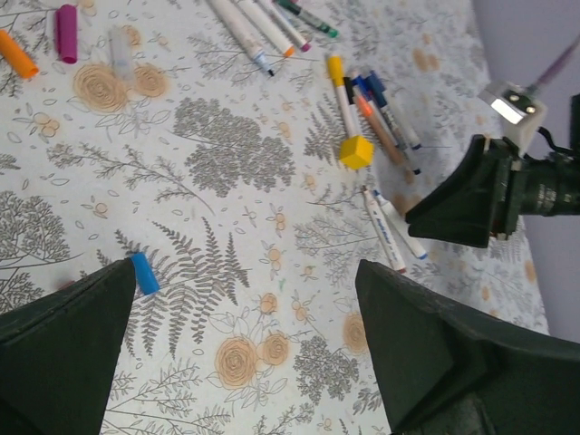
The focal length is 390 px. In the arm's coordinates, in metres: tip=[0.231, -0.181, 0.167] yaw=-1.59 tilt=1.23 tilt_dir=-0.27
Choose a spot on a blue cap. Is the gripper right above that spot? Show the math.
Blue cap: at (149, 289)
Going straight down, the gripper lands at: (119, 298)
Offset right in the image ≈ 0.019 m
Offset up in the image ≈ 0.006 m
Image right, in the arm's axes = (cos(yaw), sin(yaw)) = (cos(-1.59), sin(-1.59)) = (-0.019, -1.000)
Image up, in the arm's axes = (-sin(yaw), cos(yaw)) = (1.000, -0.019)
Move = offset right × image right + offset up × image up = 0.019 × (-0.019, -1.000) + 0.006 × (1.000, -0.019) = (0.006, -0.019) m
Target = tip + move = (0.231, -0.181) + (0.006, -0.019) = (0.237, -0.200) m
Distance to move = √(0.006² + (-0.019)²) = 0.01992 m
Lined up (within 0.02 m)? 0.01992 < 0.02, so yes
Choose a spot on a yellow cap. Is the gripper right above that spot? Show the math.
Yellow cap: at (333, 61)
Going straight down, the gripper lands at: (119, 298)
Offset right in the image ≈ 0.214 m
Offset up in the image ≈ 0.279 m
Image right, in the arm's axes = (cos(yaw), sin(yaw)) = (cos(-1.59), sin(-1.59)) = (-0.019, -1.000)
Image up, in the arm's axes = (-sin(yaw), cos(yaw)) = (1.000, -0.019)
Move = offset right × image right + offset up × image up = 0.214 × (-0.019, -1.000) + 0.279 × (1.000, -0.019) = (0.275, -0.219) m
Target = tip + move = (0.231, -0.181) + (0.275, -0.219) = (0.506, -0.400) m
Distance to move = √(0.275² + (-0.219)²) = 0.352 m
Lined up (within 0.02 m)? 0.352 ≥ 0.02, so no
